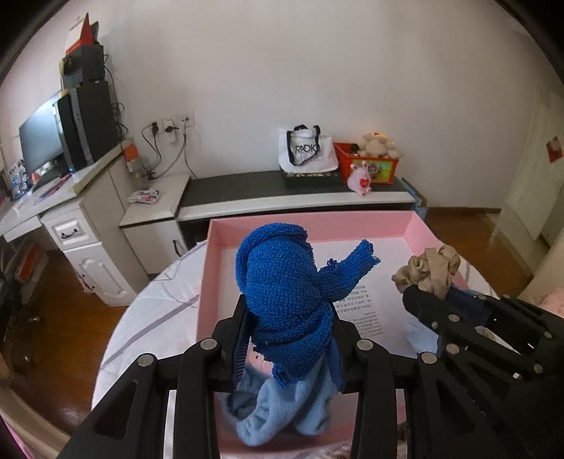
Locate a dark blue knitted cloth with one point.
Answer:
(286, 293)
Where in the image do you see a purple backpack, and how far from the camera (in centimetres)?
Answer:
No purple backpack in this image
